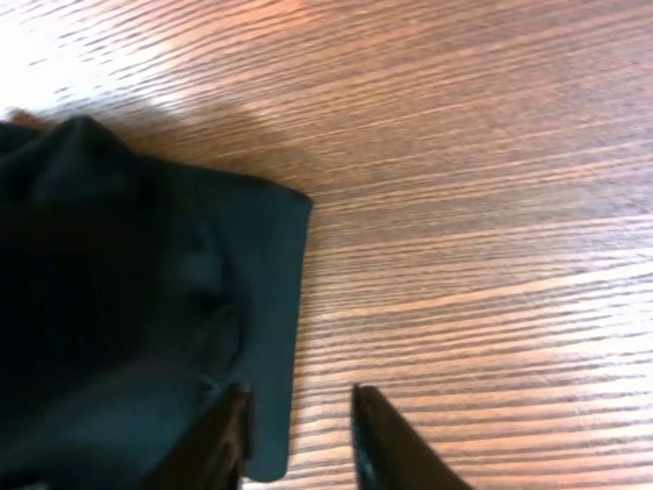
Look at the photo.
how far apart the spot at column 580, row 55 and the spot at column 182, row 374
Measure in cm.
19.9 centimeters
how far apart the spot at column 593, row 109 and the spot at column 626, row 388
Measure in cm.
11.9 centimeters
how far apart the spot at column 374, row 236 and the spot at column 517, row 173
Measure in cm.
6.0 centimeters
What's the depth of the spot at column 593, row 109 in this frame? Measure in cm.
16.5 centimeters
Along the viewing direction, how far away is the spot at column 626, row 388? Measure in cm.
19.5 centimeters
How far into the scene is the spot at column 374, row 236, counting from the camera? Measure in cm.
18.8 centimeters
